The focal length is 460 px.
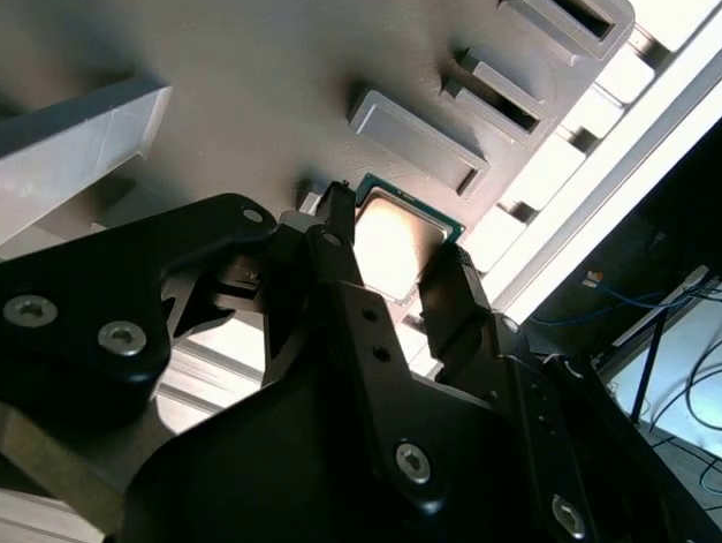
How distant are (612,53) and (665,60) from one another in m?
0.029

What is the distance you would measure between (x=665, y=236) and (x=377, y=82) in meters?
1.226

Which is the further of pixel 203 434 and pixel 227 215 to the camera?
pixel 227 215

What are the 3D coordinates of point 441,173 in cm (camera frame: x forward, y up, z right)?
(18.7, 4.0, 3.3)

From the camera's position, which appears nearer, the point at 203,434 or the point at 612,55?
the point at 203,434

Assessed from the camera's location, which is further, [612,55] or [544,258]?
[544,258]

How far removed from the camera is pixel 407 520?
0.059 metres

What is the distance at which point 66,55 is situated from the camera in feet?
0.568

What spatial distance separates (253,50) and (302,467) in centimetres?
15.9

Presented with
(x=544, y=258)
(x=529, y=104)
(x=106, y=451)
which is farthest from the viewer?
(x=544, y=258)

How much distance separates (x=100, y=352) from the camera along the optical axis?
0.063 m

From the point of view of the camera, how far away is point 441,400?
8.4 cm

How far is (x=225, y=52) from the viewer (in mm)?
172

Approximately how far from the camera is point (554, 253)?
0.224 metres

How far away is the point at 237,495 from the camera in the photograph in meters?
0.056

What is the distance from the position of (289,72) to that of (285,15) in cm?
1.9

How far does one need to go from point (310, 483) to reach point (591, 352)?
1.346 m

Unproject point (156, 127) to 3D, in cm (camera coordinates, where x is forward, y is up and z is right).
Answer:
(18.6, 5.9, -8.4)

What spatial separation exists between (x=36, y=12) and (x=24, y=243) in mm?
110

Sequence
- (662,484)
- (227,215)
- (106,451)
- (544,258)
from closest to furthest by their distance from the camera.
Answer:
(106,451)
(662,484)
(227,215)
(544,258)

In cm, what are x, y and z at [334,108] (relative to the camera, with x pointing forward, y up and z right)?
(18.3, 6.6, -1.1)

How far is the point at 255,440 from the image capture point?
2.51 inches

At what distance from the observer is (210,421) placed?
0.065 metres
